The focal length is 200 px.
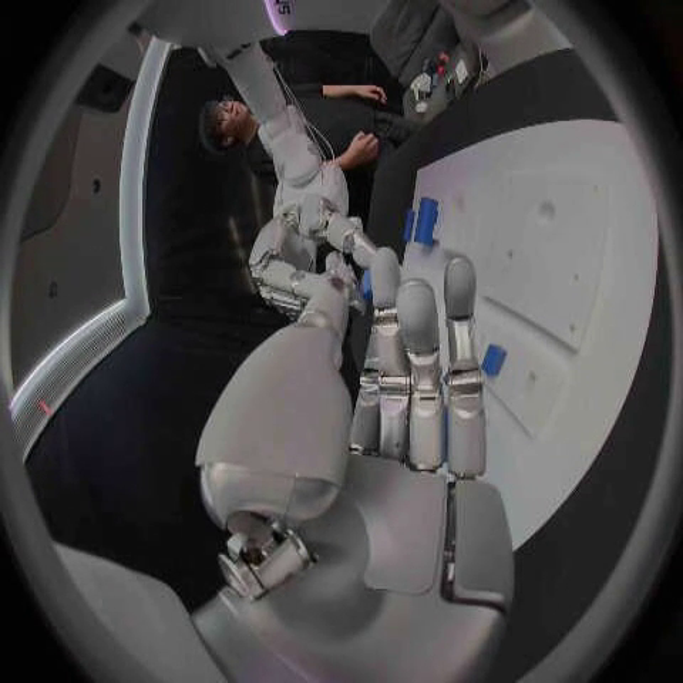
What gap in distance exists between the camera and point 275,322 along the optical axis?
5.672 feet

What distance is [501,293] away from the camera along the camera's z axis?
0.155m

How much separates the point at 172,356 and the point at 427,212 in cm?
161.8

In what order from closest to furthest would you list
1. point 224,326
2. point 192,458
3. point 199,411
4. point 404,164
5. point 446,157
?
1. point 446,157
2. point 404,164
3. point 192,458
4. point 199,411
5. point 224,326

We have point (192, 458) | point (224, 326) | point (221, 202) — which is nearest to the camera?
point (192, 458)

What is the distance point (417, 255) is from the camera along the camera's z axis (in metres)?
0.332

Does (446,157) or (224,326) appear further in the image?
(224,326)

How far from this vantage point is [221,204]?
1160 mm

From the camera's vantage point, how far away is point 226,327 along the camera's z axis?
1523 millimetres

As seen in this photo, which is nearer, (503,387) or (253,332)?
(503,387)

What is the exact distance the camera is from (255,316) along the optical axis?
1736 mm

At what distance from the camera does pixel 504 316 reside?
0.154m

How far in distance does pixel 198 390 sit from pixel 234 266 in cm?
87.4

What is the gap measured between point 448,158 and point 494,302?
22.1cm

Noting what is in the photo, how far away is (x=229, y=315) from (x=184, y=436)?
1.168 m

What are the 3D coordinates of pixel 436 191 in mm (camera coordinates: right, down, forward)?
(158, -206, 279)

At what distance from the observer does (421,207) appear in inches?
10.45

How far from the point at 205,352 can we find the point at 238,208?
870 mm

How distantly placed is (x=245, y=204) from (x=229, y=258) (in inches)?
16.39

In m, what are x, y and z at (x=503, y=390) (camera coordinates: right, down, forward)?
(0.150, 0.038, 0.147)

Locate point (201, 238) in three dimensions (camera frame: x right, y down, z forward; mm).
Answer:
(-1203, -692, 1310)

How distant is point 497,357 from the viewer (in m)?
0.146

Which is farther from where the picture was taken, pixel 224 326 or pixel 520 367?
pixel 224 326
